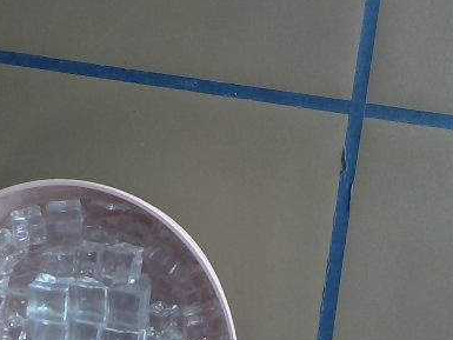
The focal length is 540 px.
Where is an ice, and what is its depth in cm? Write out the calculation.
Location: (47, 292)
Edges: (45, 318), (49, 275)
Apparent span = sqrt((49 - 45)**2 + (318 - 275)**2) = 43 px
Physical span ~ 2.6 cm
Distance = focal length * physical span / apparent span = 540 * 2.6 / 43 = 32.7 cm
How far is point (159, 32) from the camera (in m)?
0.41
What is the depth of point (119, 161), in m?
0.40
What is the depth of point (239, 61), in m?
0.40
